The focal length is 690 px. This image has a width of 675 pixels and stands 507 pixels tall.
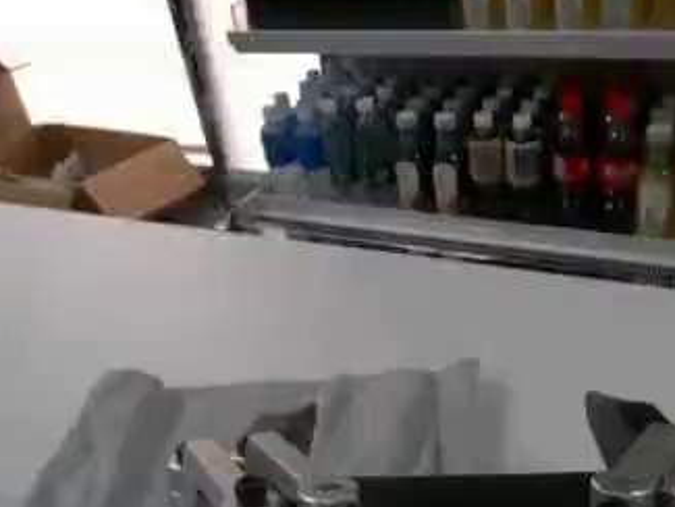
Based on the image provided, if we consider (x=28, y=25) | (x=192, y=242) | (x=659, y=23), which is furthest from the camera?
(x=28, y=25)

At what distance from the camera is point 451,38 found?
106.8 cm

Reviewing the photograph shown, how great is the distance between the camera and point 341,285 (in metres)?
0.370

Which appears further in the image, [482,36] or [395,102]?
[395,102]

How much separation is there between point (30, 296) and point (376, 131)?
0.888m

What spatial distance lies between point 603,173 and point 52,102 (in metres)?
2.294

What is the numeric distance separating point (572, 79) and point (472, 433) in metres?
1.004

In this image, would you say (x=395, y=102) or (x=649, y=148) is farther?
(x=395, y=102)

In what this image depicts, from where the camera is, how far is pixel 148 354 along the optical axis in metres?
0.351

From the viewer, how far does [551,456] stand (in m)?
0.244

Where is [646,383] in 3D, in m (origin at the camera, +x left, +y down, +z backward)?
(-0.126, 0.053, -0.265)

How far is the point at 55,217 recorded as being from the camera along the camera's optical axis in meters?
0.521

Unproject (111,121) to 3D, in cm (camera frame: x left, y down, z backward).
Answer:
(80.3, -47.3, -263.1)

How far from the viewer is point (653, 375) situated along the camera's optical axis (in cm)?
26.9

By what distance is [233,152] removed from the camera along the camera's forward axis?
2367mm

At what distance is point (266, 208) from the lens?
1379 millimetres

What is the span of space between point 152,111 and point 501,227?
5.518 ft

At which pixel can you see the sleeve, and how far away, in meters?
(129, 468), 0.284 meters
